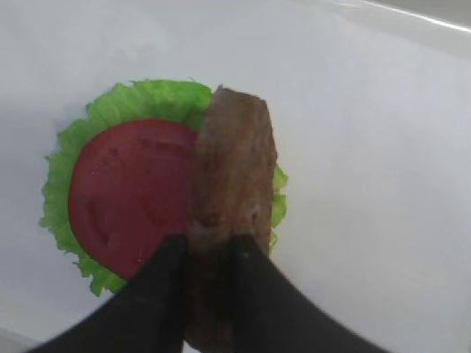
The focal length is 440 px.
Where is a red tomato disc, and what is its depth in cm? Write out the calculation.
Position in the image: (129, 189)
Opposite edges: (120, 276), (136, 121)
Apparent span = √((136 - 120)² + (276 - 121)²) = 156 px
Physical span ≈ 7.9 cm
Depth = focal length × physical span / apparent span = 440 × 7.9 / 156 = 22.3 cm
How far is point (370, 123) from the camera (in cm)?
21.7
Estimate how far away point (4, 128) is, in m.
0.245
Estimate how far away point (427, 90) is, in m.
0.211
